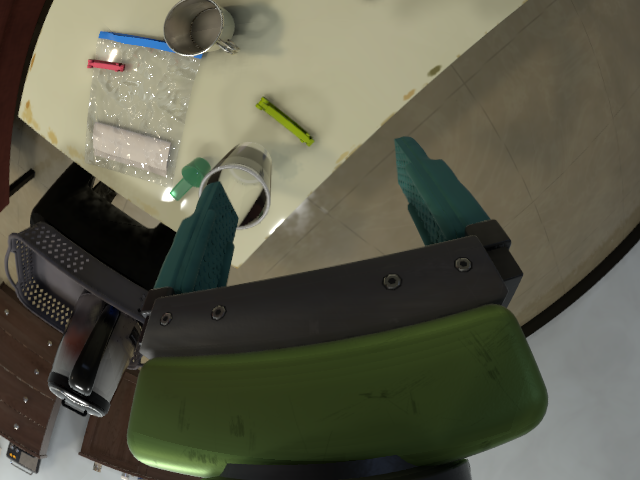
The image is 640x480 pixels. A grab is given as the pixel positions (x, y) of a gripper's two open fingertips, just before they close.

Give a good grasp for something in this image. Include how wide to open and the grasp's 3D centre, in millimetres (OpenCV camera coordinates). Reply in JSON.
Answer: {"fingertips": [[106, 76], [110, 53]], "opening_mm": 34, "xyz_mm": [-281, -232, 247]}

